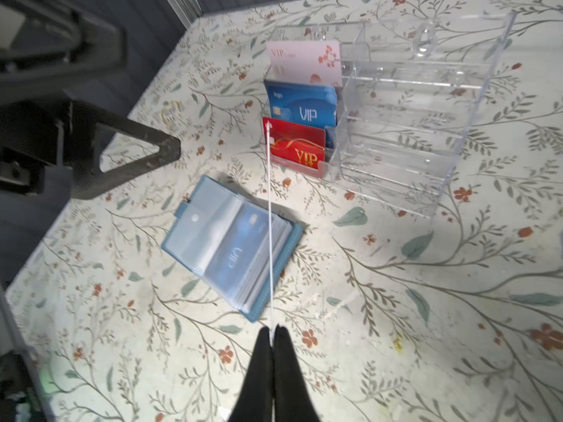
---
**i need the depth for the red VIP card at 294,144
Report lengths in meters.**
Roughly 0.270 m.

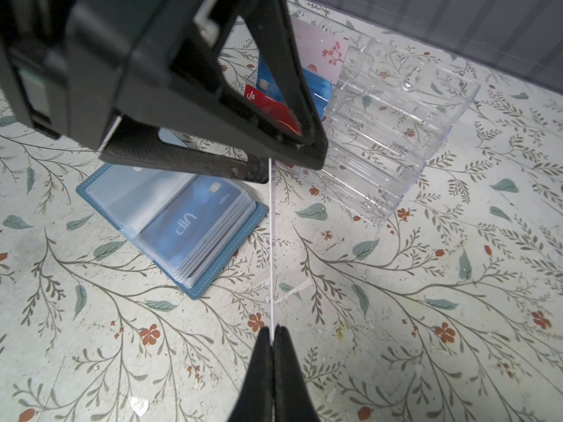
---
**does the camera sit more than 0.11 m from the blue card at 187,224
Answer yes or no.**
yes

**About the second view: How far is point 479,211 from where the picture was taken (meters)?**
Depth: 0.263 m.

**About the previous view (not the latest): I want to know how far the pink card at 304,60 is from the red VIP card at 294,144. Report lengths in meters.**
Around 0.079 m.

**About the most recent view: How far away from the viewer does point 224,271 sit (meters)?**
0.221 m.

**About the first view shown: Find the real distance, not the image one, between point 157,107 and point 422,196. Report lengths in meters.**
Around 0.513 m.

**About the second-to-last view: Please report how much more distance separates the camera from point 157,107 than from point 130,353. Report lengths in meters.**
It's 0.206 m deeper.

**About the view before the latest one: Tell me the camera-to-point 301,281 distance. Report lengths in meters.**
About 0.239 m.

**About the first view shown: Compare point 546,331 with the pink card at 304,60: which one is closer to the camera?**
The nearer one is point 546,331.

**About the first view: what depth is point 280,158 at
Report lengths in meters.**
Somewhere near 0.294 m.

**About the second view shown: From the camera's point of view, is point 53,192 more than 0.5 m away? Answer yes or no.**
no

